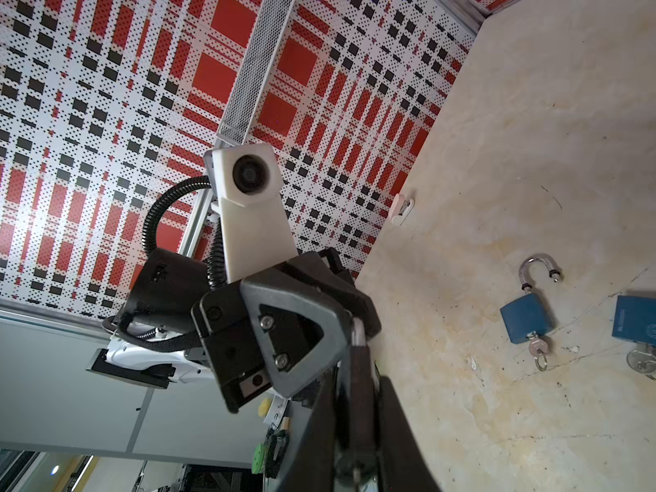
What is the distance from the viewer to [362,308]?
0.382 ft

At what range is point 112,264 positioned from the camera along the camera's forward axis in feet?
2.31

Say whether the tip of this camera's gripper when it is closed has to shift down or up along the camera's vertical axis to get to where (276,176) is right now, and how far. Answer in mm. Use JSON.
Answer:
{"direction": "up", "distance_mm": 88}

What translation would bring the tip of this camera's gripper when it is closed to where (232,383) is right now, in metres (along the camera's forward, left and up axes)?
(0.070, 0.061, -0.025)

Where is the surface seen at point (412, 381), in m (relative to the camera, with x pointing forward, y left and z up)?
(0.434, -0.136, -0.202)

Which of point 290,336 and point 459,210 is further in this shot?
point 459,210

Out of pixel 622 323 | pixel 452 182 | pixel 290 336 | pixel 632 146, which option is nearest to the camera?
pixel 290 336

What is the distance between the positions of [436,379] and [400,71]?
2.114ft

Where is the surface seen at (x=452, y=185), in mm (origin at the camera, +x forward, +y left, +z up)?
(501, -237, 107)

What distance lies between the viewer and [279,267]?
172 mm

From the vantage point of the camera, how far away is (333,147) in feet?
2.28

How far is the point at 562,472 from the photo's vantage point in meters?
0.23

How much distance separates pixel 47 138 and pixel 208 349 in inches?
28.21

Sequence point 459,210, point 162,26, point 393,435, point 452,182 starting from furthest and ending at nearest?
1. point 162,26
2. point 452,182
3. point 459,210
4. point 393,435

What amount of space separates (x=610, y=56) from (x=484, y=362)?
0.38 metres

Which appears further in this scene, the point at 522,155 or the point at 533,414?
the point at 522,155

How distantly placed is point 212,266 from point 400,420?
15.4cm

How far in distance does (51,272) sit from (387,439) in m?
0.90

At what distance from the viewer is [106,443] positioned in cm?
87.6

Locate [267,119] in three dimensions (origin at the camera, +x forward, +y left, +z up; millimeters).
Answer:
(651, 138, 275)

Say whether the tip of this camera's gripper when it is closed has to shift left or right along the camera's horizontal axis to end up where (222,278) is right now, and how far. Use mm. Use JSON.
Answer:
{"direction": "left", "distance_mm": 76}

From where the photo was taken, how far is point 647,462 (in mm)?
186

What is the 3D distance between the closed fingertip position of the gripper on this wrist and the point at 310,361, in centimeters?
3.9

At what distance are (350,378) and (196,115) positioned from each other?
69.0 centimetres

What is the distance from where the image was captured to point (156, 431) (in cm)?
89.7

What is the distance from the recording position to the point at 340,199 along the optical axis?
29.16 inches

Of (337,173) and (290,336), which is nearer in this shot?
(290,336)
